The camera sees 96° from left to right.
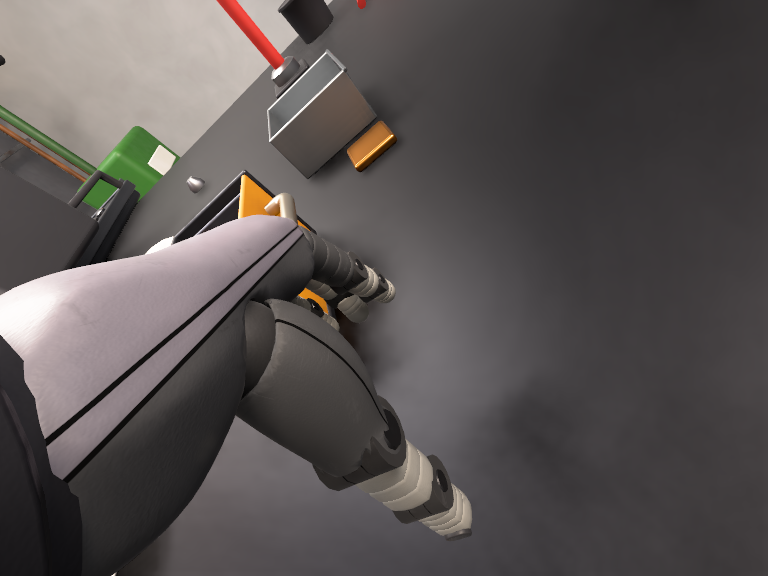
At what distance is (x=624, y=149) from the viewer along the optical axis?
10.19 inches

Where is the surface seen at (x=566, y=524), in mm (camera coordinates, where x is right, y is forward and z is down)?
(89, 169, 116)

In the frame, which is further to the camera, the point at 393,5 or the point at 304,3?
the point at 304,3

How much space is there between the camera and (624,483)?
0.540 ft

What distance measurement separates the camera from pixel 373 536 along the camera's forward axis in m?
0.220

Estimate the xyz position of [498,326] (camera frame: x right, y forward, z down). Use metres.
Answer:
(0.081, 0.244, 0.027)

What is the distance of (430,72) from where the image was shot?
20.72 inches

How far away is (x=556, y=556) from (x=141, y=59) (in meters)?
4.115

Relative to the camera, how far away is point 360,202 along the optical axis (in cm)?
44.7

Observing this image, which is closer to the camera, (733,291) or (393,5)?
(733,291)

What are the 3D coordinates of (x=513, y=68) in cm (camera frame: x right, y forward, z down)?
(15.0, 40.1, -25.4)

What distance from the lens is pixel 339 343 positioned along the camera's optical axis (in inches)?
3.36

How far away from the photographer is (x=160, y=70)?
3.051 m

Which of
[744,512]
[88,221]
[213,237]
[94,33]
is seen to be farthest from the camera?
[94,33]

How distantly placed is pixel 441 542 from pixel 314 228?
39.0 centimetres

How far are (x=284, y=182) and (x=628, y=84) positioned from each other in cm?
53.5

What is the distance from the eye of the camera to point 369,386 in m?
0.091

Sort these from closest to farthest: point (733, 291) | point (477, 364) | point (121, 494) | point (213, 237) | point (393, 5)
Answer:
point (121, 494) < point (213, 237) < point (733, 291) < point (477, 364) < point (393, 5)

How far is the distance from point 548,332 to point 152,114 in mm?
4125

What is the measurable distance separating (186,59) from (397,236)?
12.332 ft

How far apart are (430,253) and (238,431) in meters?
0.263

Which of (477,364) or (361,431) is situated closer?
(361,431)

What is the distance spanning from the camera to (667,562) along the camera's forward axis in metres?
0.144
